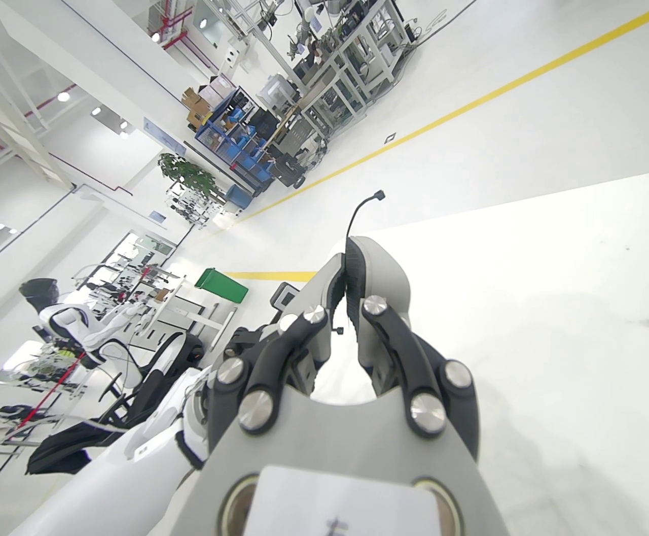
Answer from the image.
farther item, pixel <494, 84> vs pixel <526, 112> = pixel <494, 84>
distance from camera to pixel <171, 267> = 5.11m
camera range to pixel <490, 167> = 1.30m
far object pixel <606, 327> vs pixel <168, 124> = pixel <168, 124>
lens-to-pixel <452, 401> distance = 0.06m
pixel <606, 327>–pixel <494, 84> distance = 2.18m
